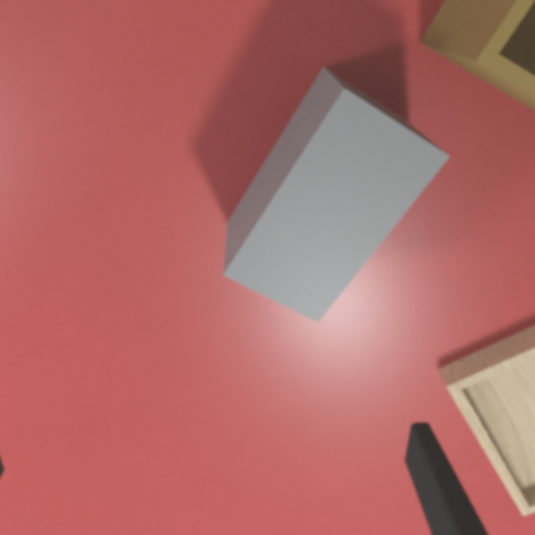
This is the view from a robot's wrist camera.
What left-right shift would put the TCP in line with the block at pixel 326,196? (Unit: m) Answer in JSON. Use signs: + is left. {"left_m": -0.044}
sideways offset the surface at 528,300 vs gripper
(Unit: m) Answer in JSON. Count left as positive. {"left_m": -0.174}
My camera shows the block at pixel 326,196; should I move up or down in this frame to point straight at it? Answer in JSON. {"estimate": "up"}
What is the remaining forward travel for the fingers to reach the block at pixel 326,196? (Unit: m) Answer in JSON. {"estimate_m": 0.105}
